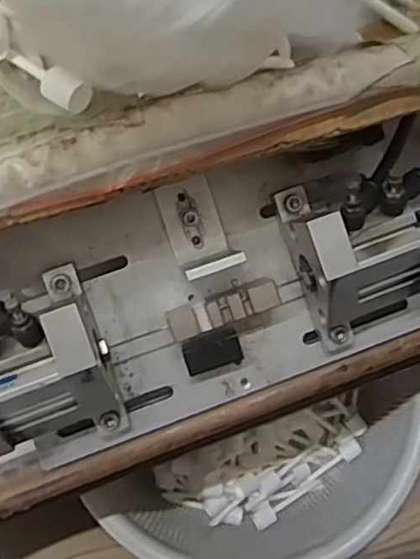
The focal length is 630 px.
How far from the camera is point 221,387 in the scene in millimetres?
425

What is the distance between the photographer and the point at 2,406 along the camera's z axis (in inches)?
13.65

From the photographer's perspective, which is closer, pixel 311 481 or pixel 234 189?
pixel 234 189

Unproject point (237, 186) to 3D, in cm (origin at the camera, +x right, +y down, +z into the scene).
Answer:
(1.8, -6.3, 42.1)

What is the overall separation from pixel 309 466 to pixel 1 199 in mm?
493

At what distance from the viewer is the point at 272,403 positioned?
0.434 metres

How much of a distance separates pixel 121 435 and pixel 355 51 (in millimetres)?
277

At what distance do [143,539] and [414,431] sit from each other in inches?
10.53

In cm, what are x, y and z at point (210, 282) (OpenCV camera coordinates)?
(0.0, 0.1, 42.3)

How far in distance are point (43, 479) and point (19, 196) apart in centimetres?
20.0

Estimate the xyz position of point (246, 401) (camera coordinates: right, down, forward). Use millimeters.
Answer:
(24, 81, 430)

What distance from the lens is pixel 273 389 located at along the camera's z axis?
43.1cm

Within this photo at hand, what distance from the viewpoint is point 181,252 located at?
16.09 inches

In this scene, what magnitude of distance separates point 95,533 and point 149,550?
2.07 inches

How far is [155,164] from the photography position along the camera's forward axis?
0.314 m

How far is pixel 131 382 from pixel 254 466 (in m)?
0.308

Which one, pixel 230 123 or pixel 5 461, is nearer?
pixel 230 123

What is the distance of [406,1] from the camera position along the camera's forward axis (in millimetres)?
349

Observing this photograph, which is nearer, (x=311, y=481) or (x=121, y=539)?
(x=121, y=539)

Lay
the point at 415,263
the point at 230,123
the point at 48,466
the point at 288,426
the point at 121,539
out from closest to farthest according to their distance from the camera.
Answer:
the point at 230,123 → the point at 415,263 → the point at 48,466 → the point at 121,539 → the point at 288,426

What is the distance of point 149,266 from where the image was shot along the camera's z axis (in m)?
0.414

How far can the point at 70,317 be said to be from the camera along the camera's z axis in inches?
13.38

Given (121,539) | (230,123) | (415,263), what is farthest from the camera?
(121,539)
